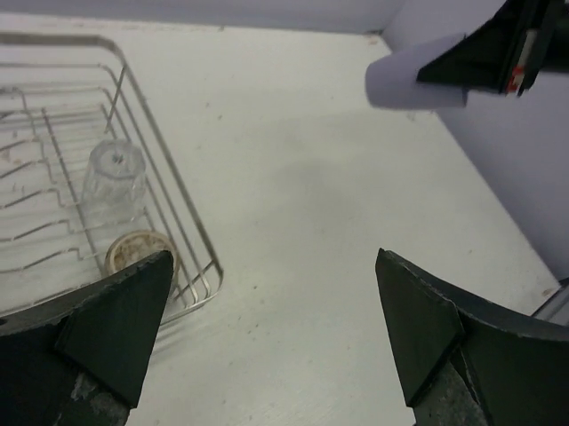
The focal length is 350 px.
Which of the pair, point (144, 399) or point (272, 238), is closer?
point (144, 399)

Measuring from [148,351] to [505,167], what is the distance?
2.762 ft

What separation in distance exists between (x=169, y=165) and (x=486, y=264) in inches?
22.14

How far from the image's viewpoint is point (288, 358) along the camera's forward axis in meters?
0.397

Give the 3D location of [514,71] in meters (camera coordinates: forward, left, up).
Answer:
(0.296, -0.193, 0.125)

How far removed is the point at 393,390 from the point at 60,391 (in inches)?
17.16

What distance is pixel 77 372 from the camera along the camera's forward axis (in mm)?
85

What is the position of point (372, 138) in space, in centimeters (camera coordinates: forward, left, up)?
(65.8, -15.7, 14.6)

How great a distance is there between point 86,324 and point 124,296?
0.021m

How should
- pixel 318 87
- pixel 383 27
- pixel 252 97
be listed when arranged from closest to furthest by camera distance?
pixel 252 97 < pixel 318 87 < pixel 383 27

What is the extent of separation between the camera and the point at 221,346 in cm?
37.4

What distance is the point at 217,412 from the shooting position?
1.124 feet

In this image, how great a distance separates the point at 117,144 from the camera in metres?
0.329

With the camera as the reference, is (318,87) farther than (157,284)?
Yes

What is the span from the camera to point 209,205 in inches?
17.63

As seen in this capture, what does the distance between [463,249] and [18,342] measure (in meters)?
0.658

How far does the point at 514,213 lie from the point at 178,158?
28.44 inches

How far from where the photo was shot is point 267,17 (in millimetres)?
700

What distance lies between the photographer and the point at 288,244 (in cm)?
46.9

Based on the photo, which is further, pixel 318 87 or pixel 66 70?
pixel 318 87

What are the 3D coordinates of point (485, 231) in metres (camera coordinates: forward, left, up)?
(0.670, -0.381, -0.030)

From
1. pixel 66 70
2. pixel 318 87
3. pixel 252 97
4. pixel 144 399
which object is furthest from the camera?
pixel 318 87

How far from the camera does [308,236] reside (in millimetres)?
489
